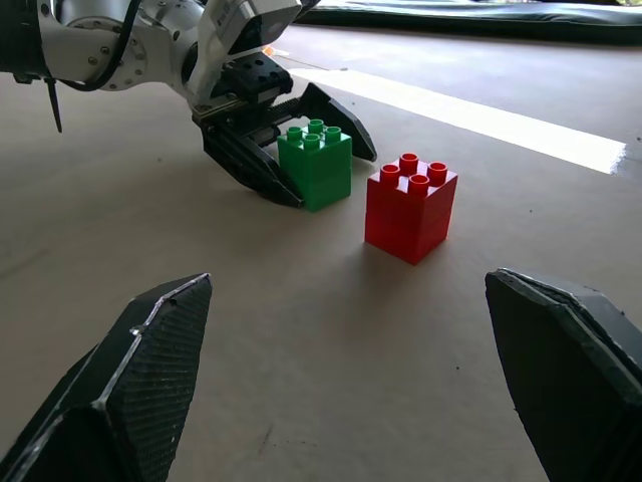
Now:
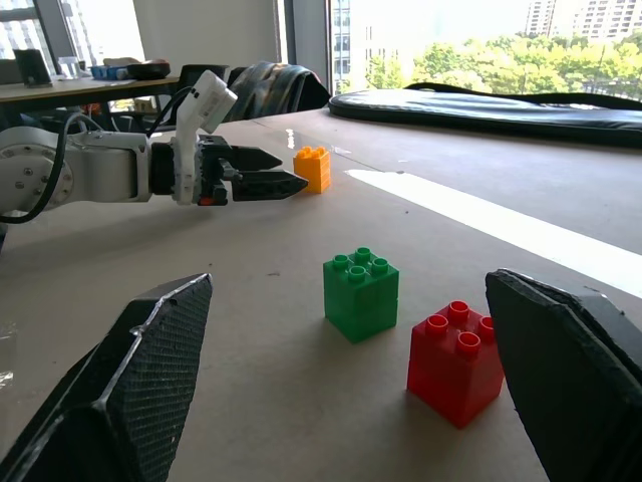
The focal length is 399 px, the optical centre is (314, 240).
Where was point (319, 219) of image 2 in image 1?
hidden
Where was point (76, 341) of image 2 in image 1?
[27, 234]
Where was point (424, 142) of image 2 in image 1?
[366, 42]
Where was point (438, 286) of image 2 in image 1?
[388, 162]
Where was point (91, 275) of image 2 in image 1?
[29, 177]
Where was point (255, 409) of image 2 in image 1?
[224, 269]
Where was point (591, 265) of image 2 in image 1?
[523, 137]
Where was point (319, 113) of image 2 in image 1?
hidden
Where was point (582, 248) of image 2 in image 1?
[515, 125]
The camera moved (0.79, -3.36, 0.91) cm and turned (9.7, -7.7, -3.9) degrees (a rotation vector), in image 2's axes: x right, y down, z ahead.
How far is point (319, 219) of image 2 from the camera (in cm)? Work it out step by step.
In image 1: hidden, so can't triangulate
Depth ≈ 36.2 cm
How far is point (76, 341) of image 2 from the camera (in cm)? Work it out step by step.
In image 1: (27, 234)
Lens distortion: small
With the camera's turn undone = (27, 234) rotated by (-9.7, 7.7, 3.9) degrees = (99, 283)
Parallax in y = 283 - 341 = -58 px
Pixels from centre = 283 - 240 = 43 px
Depth = (focal length · move down - pixels from centre · move ahead) / parallax = (399 · (-3.36) - 43 · 0.91) / (-58) = (-1340.64 - 39.13) / (-58) = -1379.77 / (-58) = 23.8 cm
